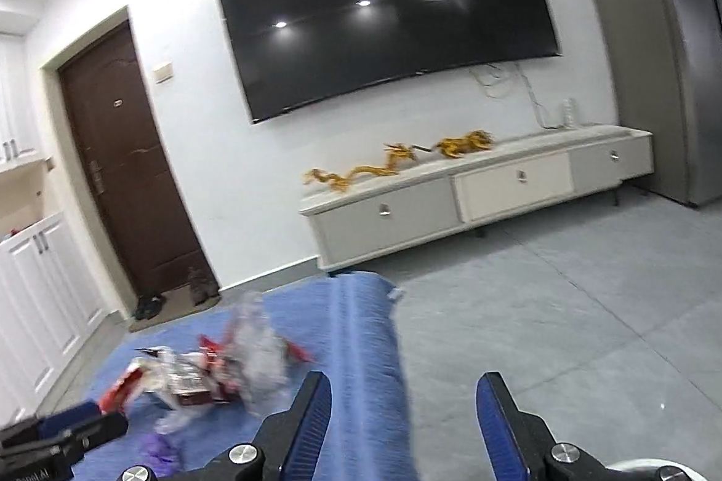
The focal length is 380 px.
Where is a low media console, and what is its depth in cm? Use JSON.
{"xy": [435, 199], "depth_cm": 157.4}
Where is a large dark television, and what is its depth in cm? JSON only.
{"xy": [343, 8], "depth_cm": 132.4}
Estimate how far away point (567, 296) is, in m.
1.224
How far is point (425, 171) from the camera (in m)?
1.560
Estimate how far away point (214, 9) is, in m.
1.245
